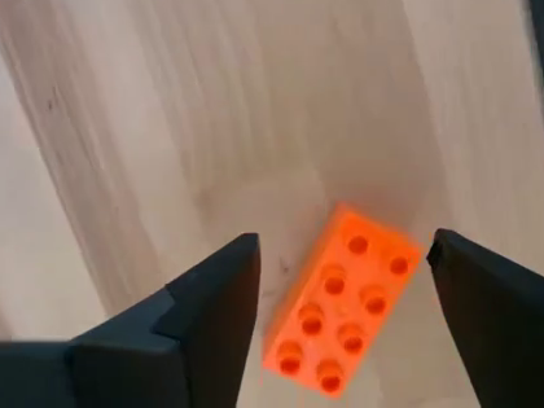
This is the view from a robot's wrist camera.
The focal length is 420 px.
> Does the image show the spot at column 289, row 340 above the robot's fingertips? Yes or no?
no
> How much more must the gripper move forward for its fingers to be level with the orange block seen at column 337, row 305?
about 2.4 cm
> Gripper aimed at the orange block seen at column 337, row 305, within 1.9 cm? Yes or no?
no
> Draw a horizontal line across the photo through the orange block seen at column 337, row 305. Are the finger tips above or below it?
above
